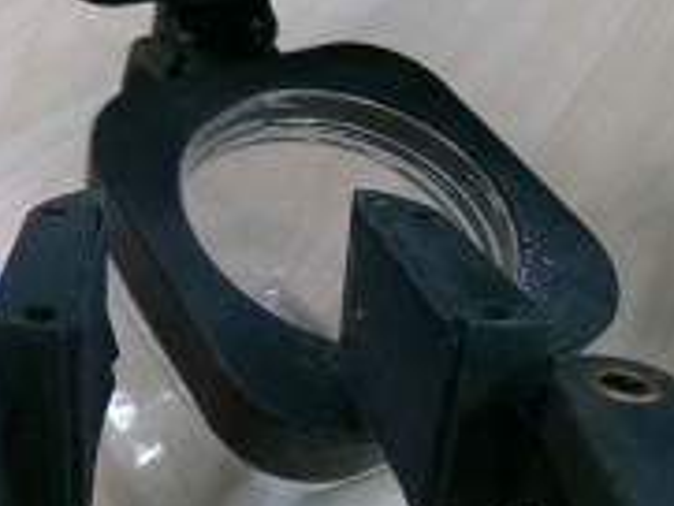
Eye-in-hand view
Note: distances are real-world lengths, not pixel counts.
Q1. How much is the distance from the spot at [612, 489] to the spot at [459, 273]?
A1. ~3.0 cm

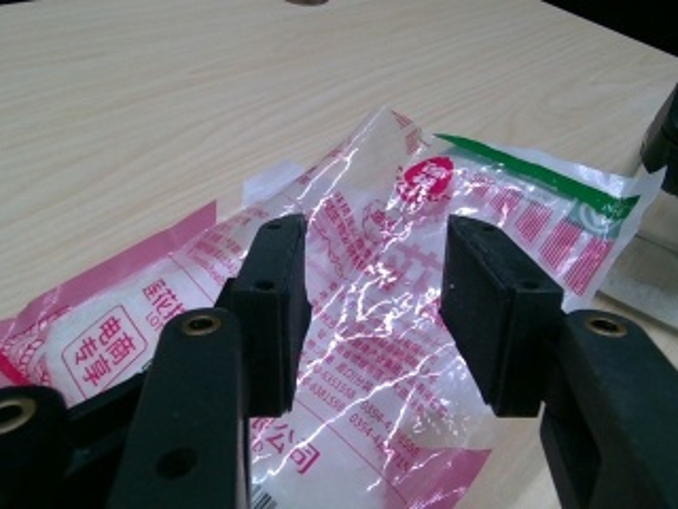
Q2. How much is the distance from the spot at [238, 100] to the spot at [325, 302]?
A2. ~20.2 cm

